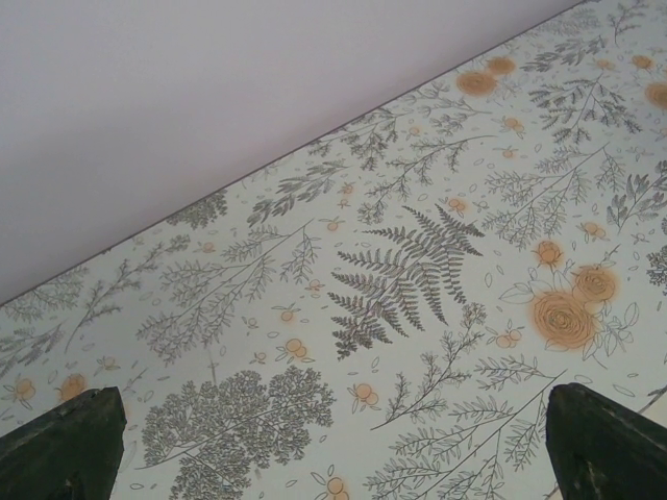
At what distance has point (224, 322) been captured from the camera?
0.342 metres

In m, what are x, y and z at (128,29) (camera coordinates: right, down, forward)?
(-0.130, -0.139, 0.280)

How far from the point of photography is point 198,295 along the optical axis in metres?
0.356

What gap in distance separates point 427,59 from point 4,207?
0.407 m

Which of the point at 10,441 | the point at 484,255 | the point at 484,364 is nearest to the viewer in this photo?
the point at 10,441

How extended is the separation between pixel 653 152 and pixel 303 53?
321 millimetres

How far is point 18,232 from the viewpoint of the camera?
343 millimetres

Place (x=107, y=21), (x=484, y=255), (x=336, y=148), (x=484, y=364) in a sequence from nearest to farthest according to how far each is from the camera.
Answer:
(x=107, y=21), (x=484, y=364), (x=484, y=255), (x=336, y=148)

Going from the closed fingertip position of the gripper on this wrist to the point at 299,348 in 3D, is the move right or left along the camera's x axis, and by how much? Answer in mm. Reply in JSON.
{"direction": "left", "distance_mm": 25}

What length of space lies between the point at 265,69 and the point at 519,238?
0.246m

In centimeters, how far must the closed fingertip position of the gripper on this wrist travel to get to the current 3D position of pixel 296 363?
23.2

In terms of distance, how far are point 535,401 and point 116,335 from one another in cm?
30.4

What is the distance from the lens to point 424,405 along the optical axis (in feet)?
0.984

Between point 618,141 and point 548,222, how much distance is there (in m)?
0.121

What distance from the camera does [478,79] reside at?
47.2cm

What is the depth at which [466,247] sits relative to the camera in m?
0.363

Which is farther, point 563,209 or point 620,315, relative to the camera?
point 563,209

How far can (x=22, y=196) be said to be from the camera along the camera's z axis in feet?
1.059

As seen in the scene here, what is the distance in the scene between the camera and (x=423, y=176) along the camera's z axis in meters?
0.406

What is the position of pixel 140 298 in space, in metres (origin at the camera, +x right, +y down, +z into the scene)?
(-0.155, 0.039, 0.357)

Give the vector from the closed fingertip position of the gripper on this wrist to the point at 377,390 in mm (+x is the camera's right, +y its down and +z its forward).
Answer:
(30, 61, 212)

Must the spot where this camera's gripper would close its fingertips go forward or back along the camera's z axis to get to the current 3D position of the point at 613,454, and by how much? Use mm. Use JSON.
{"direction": "back", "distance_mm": 22}

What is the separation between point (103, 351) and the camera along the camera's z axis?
1.099ft

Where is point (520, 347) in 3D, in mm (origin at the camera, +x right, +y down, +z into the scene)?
(130, 68, 317)

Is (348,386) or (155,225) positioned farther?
(155,225)

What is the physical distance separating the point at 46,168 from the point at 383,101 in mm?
322

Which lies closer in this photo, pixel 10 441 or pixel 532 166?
pixel 10 441
